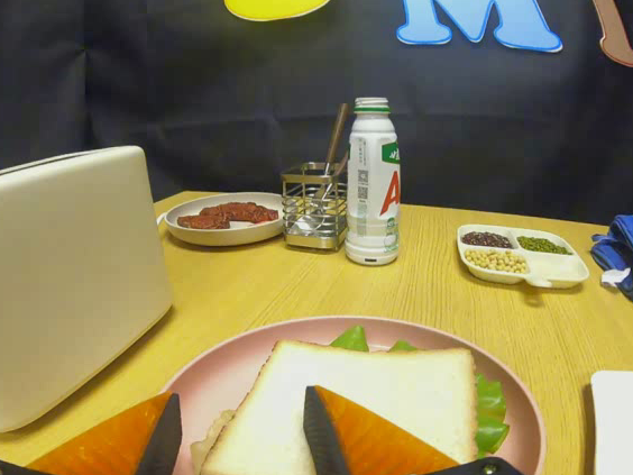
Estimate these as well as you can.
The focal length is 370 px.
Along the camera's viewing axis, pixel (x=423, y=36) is 60 cm out.
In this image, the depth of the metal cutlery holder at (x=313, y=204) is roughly 45 cm.
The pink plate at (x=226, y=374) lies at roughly 22 cm from the camera.
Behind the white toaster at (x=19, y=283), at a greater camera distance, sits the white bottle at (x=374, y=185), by 22 cm.
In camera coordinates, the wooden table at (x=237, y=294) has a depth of 35 cm.
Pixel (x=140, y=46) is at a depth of 76 cm.
